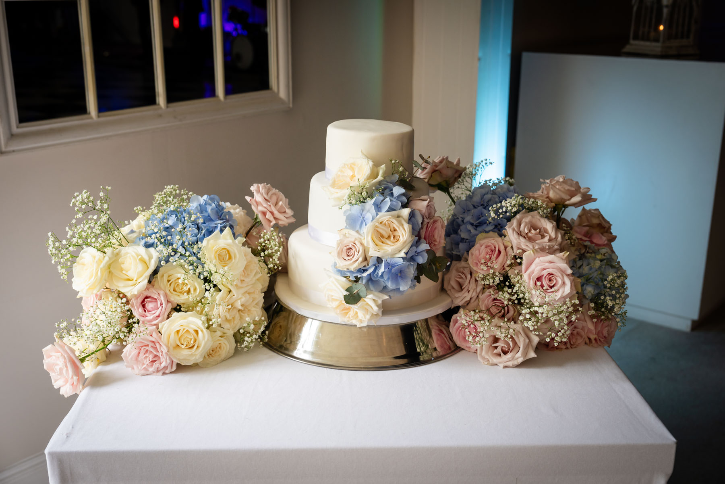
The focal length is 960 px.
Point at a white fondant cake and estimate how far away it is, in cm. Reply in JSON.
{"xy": [333, 220], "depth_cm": 151.3}
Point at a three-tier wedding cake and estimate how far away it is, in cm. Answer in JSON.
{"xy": [364, 234], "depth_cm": 141.9}
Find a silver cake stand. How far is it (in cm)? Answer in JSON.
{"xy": [353, 339], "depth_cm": 151.7}
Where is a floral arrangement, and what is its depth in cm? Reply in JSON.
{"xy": [164, 281], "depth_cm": 150.0}
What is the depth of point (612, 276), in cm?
158.1
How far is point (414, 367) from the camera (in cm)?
153.0
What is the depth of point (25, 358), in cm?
188.3
